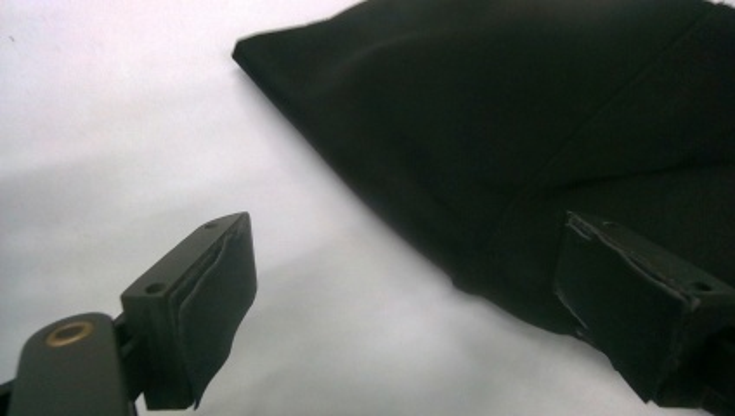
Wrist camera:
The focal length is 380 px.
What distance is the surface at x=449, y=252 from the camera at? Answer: 4.4 inches.
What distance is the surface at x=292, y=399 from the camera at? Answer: 4.4 inches.
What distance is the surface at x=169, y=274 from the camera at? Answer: 2.6 inches.
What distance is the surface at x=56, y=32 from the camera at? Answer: 6.0 inches.
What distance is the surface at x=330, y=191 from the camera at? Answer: 5.5 inches.
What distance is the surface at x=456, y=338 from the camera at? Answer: 4.9 inches.
